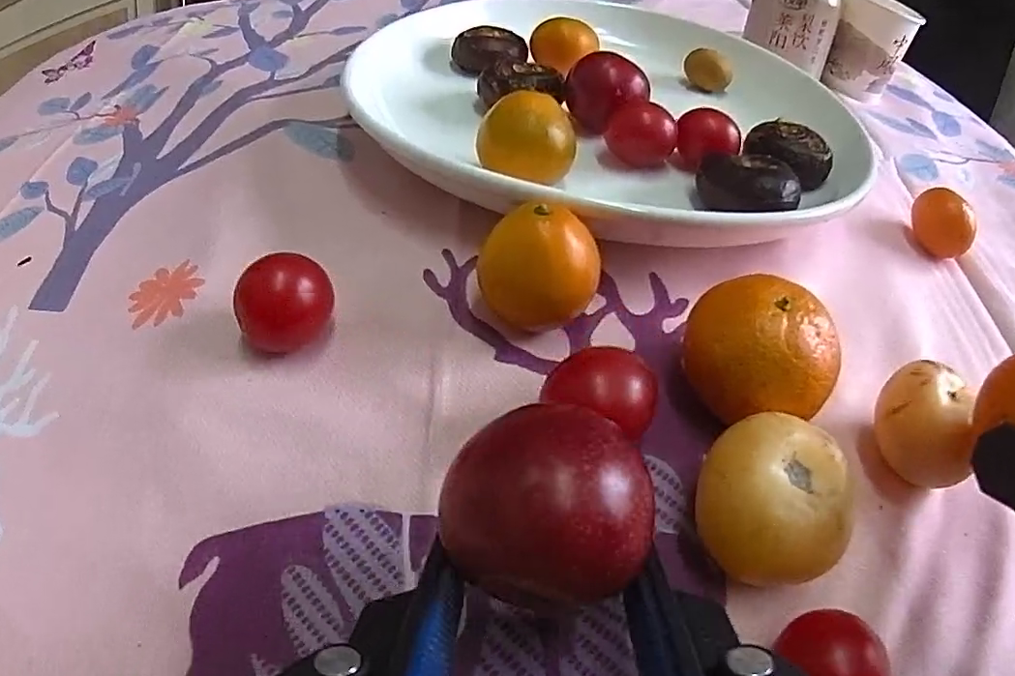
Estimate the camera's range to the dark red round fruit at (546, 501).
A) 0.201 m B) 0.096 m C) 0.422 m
B)
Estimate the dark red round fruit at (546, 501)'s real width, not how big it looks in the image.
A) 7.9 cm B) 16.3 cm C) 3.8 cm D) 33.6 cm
C)
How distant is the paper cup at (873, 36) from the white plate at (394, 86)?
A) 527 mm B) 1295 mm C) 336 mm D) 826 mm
C)
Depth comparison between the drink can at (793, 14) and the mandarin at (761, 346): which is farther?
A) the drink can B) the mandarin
A)
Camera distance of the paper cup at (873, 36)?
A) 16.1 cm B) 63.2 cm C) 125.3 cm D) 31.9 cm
D)
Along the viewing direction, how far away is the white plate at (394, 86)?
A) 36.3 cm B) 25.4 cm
B)
